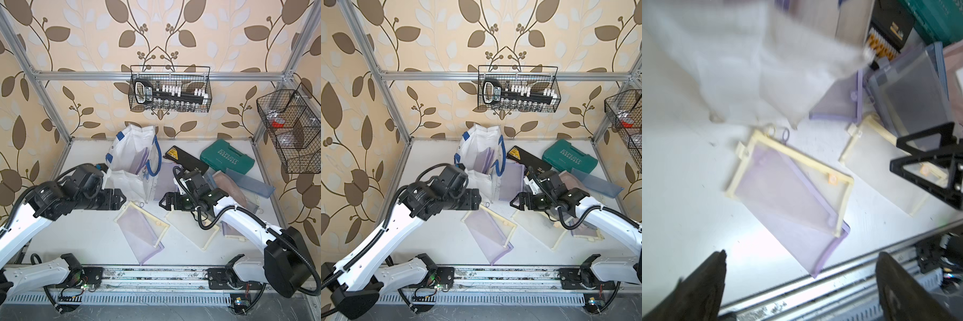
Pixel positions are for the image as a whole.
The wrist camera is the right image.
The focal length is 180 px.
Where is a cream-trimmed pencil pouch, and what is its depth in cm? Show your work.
Location: (789, 186)
Edge pixels: (738, 167), (848, 197)
Apparent span = √((848 - 738)² + (197 - 167)²) = 114 px
Real span ≈ 22.9 cm
Depth = focal length · real span / apparent span = 180 · 22.9 / 114 = 36.2 cm
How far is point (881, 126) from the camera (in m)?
0.390
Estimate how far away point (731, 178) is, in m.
0.322
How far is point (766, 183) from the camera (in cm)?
33.7
